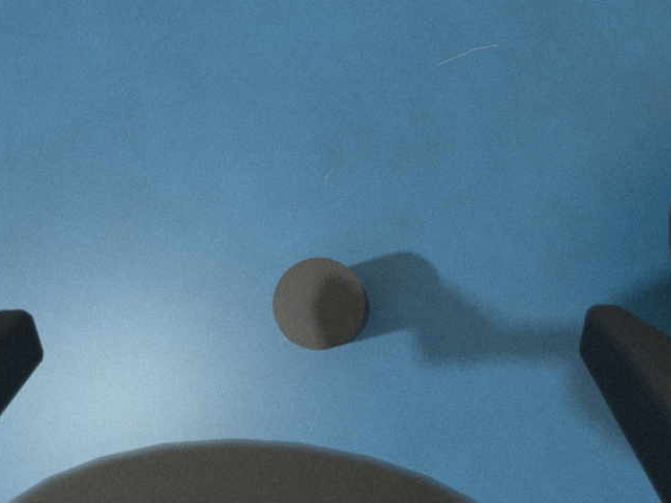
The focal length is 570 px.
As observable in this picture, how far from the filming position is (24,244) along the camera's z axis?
0.866 ft

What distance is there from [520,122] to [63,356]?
228 mm

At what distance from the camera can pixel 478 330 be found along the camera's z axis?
24.0 centimetres

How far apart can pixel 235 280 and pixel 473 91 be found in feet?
0.447

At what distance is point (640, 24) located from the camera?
0.252 meters

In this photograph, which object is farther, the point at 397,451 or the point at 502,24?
the point at 502,24

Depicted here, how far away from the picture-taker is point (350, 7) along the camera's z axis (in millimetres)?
266

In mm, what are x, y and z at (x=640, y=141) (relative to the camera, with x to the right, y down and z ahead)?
(133, -48, 245)

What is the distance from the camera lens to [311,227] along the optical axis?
9.95 inches

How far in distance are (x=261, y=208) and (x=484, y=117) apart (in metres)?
0.108

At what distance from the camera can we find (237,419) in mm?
244

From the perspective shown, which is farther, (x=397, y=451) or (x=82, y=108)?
(x=82, y=108)

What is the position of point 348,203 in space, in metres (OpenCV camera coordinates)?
(0.006, -0.021, 0.253)

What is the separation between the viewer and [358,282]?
0.195 metres

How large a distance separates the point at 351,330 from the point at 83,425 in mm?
137

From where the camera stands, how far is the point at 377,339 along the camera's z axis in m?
0.243

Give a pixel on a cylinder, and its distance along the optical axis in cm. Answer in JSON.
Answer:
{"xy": [320, 304], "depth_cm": 19.6}
